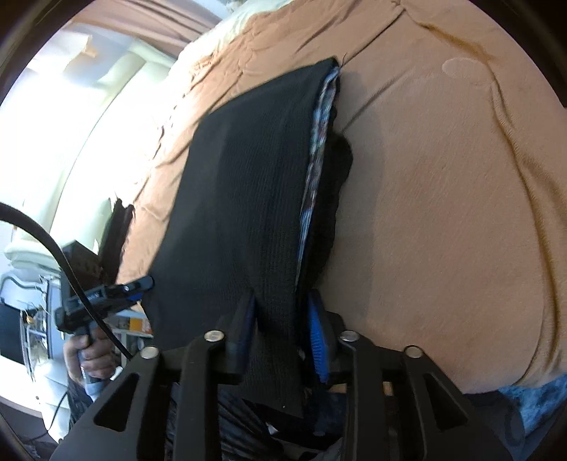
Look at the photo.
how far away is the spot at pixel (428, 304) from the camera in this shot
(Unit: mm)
The photo places the spot at pixel (428, 304) at a depth of 91 mm.
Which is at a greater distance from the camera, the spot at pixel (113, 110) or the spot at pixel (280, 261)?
When the spot at pixel (113, 110) and the spot at pixel (280, 261) are compared by camera distance, the farther is the spot at pixel (113, 110).
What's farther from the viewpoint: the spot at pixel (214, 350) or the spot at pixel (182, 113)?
Of the two, the spot at pixel (214, 350) and the spot at pixel (182, 113), the farther is the spot at pixel (182, 113).
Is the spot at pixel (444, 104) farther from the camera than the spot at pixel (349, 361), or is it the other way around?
Of the spot at pixel (444, 104) and the spot at pixel (349, 361), the more distant from the viewpoint is the spot at pixel (444, 104).
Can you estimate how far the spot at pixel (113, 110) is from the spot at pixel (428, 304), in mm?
A straight line from the spot at pixel (428, 304) to the spot at pixel (113, 110) would be 1732 mm long.
